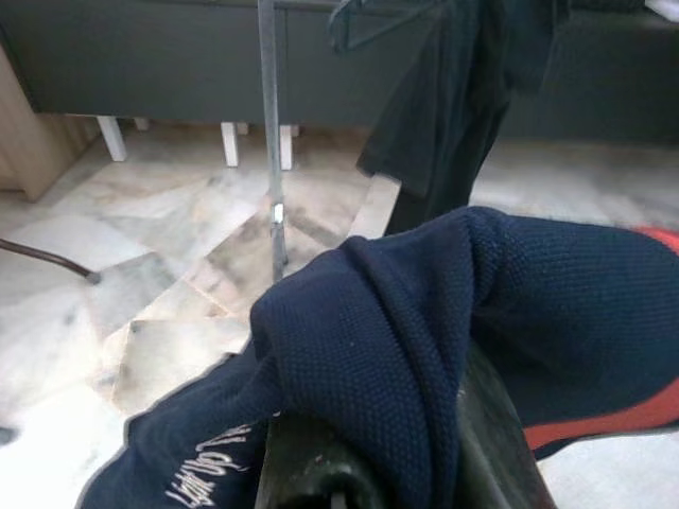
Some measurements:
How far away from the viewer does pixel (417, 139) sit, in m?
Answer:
0.562 metres.
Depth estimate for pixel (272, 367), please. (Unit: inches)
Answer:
2.6 inches.
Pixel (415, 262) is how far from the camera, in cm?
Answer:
7.3 centimetres.
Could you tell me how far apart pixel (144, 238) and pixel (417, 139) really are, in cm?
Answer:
91.6 centimetres.
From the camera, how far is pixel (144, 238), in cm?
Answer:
119.3 centimetres.
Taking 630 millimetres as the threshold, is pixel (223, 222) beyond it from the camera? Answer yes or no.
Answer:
Yes.
